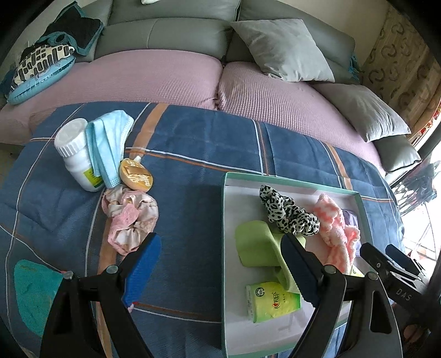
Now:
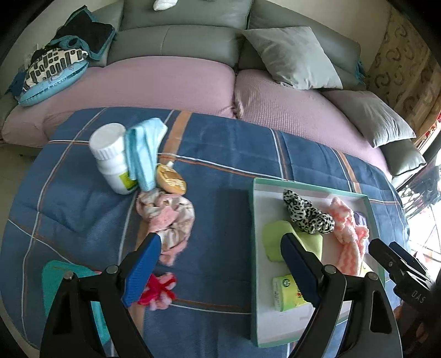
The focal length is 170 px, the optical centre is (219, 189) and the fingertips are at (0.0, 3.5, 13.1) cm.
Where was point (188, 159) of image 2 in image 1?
[157, 152]
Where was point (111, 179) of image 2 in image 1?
[77, 176]
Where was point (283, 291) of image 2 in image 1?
[256, 301]
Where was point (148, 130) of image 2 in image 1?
[107, 123]
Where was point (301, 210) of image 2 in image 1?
[279, 209]
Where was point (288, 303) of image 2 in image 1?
[262, 314]
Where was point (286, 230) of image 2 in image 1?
[263, 232]
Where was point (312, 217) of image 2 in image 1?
[293, 216]
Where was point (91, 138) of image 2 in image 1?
[57, 135]
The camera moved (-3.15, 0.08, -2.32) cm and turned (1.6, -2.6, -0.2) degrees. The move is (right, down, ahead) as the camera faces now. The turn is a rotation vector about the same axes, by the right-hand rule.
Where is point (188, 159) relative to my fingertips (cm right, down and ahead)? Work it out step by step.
Match in image 1: (157, 152)
Lens distortion: too large to triangulate
Depth by eye ≈ 27.5 cm
Right of the camera ≈ -5.2 cm
Down from the camera ≈ -5.1 cm
Offset = (right, down, depth) - fingertips = (-5.2, -5.1, 27.5) - (0.0, 3.5, 13.1) = (-5.2, -8.6, 14.4) cm
Would closing now pinch that exact spot? no
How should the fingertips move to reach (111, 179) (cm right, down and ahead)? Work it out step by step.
Match in image 1: (77, 176)
Lens distortion: too large to triangulate
Depth by eye ≈ 19.2 cm
Right of the camera ≈ -14.4 cm
Down from the camera ≈ -1.3 cm
Offset = (right, down, depth) - fingertips = (-14.4, -1.3, 19.2) - (0.0, 3.5, 13.1) = (-14.4, -4.8, 6.1) cm
Would closing now pinch that exact spot? no
